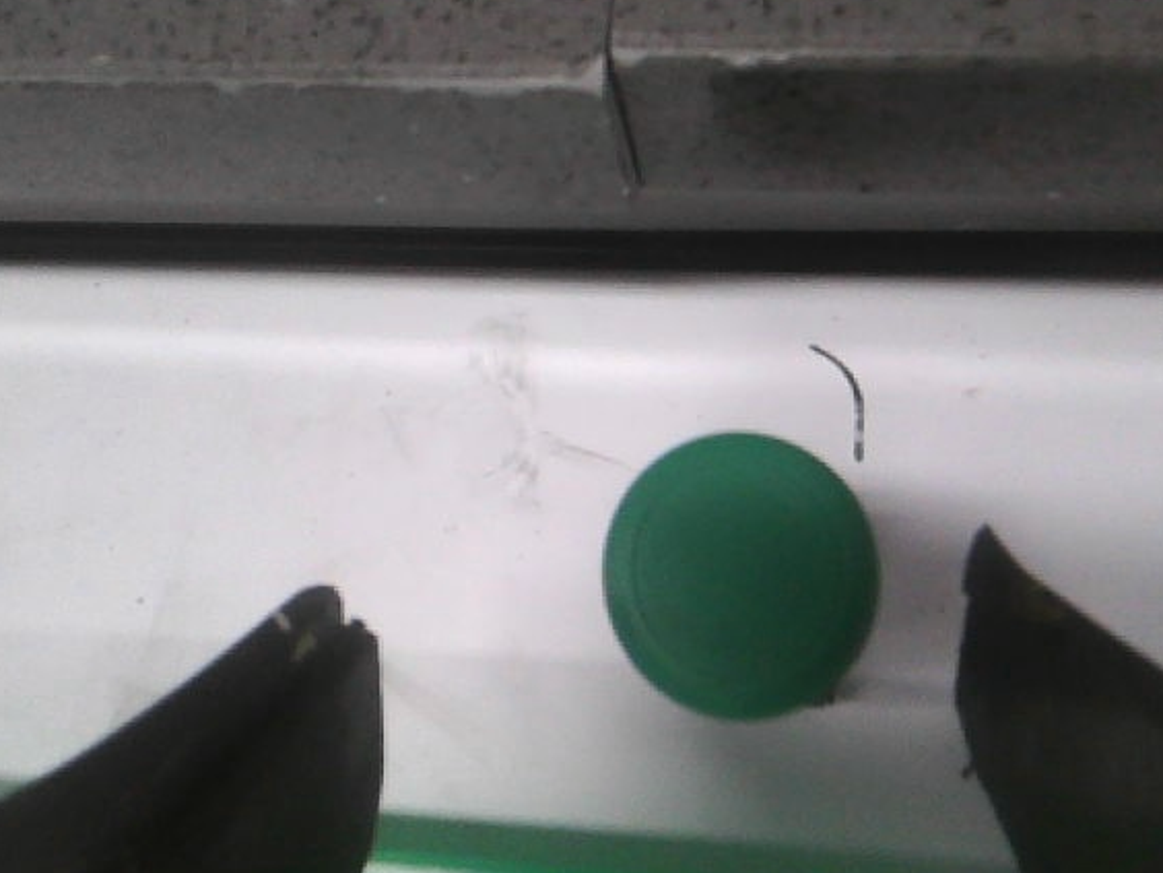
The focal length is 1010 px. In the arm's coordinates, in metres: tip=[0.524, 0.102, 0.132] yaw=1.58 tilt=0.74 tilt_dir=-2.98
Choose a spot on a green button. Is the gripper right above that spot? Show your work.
Green button: pixel (741, 578)
Going straight down, the gripper lands at: (688, 669)
Gap right in the picture ≈ 0.008 m
Gap up in the picture ≈ 0.011 m
Picture right, in the arm's axes = (cos(yaw), sin(yaw)) = (cos(1.58), sin(1.58)) = (-0.009, 1.000)
Picture up, in the arm's axes = (-sin(yaw), cos(yaw)) = (-1.000, -0.009)
Move = gap right × picture right + gap up × picture up = 0.008 × (-0.009, 1.000) + 0.011 × (-1.000, -0.009) = (-0.011, 0.008) m
Goal = tip + move = (0.524, 0.102) + (-0.011, 0.008) = (0.513, 0.110) m
Length of the move = √((-0.011)² + 0.008²) = 0.014 m
Lined up (within 0.02 m)? 0.014 < 0.02, so yes
